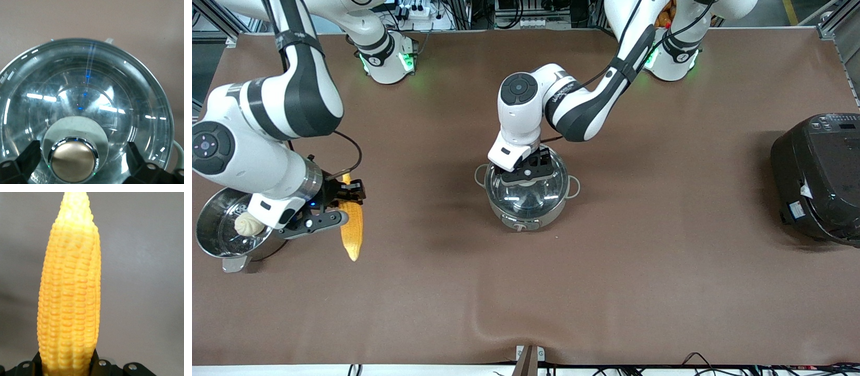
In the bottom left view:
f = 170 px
Q1. Identify the one closer to the camera: the point at (115, 195) or the corn near (69, 303).
A1. The corn near (69, 303).

Q2. is the point at (49, 246) nearer to camera compared to the point at (2, 315)
Reply YES or NO.
A2. YES.

Q3. What is the distance between the corn near (69, 303) and the point at (115, 195), measured point to point? A rough figure will do.
A3. About 36 cm.

Q4. Guess how far the point at (165, 322) is from the lens. A rough figure will do.
A4. About 45 cm.

Q5. How far is the point at (100, 292) from me, looking through this camera? A rough figure will do.
A5. About 43 cm.

